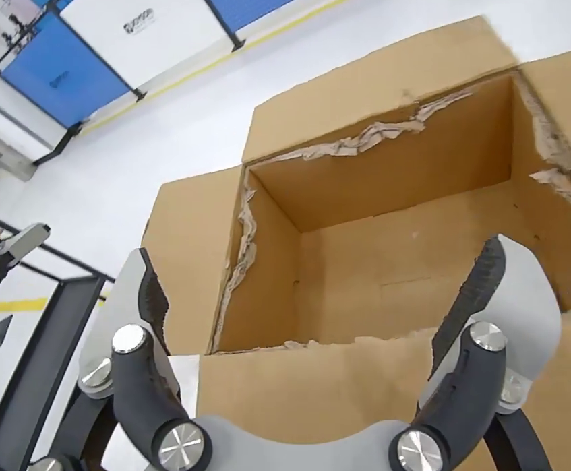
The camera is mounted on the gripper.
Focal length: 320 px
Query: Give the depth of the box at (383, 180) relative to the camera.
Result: 0.41 metres.
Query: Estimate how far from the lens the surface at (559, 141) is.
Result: 0.23 metres.
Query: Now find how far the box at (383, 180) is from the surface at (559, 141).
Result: 0.20 metres.
